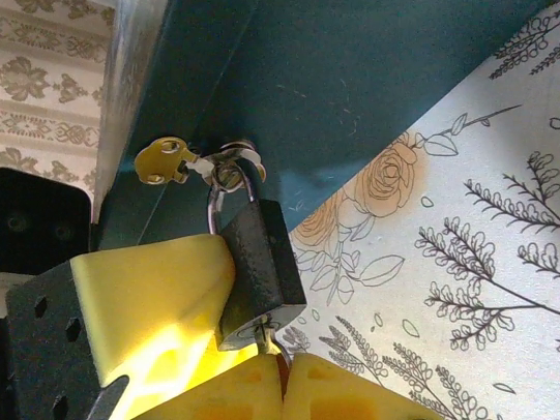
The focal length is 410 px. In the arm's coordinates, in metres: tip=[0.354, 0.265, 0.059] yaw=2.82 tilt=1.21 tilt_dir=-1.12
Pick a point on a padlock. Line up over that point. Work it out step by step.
Padlock: pixel (261, 271)
Spot straight below the gripper: (418, 368)
Gap right in the image: about 0.007 m (as if seen from straight overhead; perspective puts the point's pixel left of the landing spot)
Gap up in the image: about 0.023 m
Image right, in the arm's axes = (cos(yaw), sin(yaw)) = (cos(2.82), sin(2.82)) = (-0.949, 0.316)
Image up, in the arm's axes = (-sin(yaw), cos(yaw)) = (-0.316, -0.949)
Move = gap right * image right + gap up * image up = 0.007 * (-0.949, 0.316) + 0.023 * (-0.316, -0.949) = (-0.014, -0.020) m
Goal = tip + move = (0.354, 0.265) + (-0.014, -0.020) = (0.340, 0.245) m
Distance to move = sqrt((-0.014)^2 + (-0.020)^2) = 0.024 m
Lined up before the move (within 0.02 m)? 0.024 >= 0.02, so no
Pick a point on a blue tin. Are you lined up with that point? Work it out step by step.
Blue tin: pixel (377, 67)
Spot straight below the gripper: (418, 368)
Gap right in the image: about 0.028 m (as if seen from straight overhead; perspective puts the point's pixel left of the landing spot)
Gap up in the image: about 0.071 m
Image right, in the arm's axes = (cos(yaw), sin(yaw)) = (cos(2.82), sin(2.82)) = (-0.949, 0.316)
Image up, in the arm's axes = (-sin(yaw), cos(yaw)) = (-0.316, -0.949)
Move = gap right * image right + gap up * image up = 0.028 * (-0.949, 0.316) + 0.071 * (-0.316, -0.949) = (-0.049, -0.059) m
Goal = tip + move = (0.354, 0.265) + (-0.049, -0.059) = (0.305, 0.206) m
Distance to move = sqrt((-0.049)^2 + (-0.059)^2) = 0.077 m
Lined up (within 0.02 m)? 0.077 >= 0.02, so no
